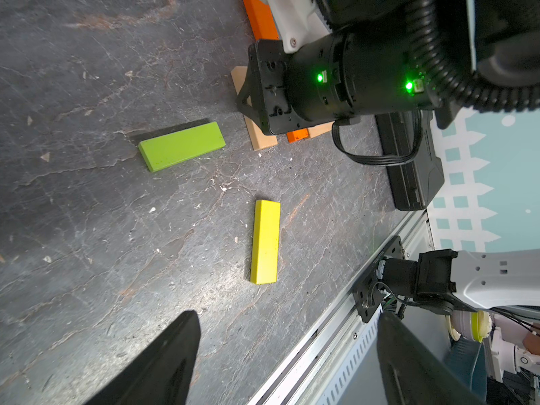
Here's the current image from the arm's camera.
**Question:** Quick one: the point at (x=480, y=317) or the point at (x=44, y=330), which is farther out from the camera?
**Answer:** The point at (x=480, y=317)

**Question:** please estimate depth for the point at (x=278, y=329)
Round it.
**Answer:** 11 in

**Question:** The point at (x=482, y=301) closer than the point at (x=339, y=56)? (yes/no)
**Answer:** No

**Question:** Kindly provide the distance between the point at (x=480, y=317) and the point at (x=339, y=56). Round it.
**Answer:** 32 in

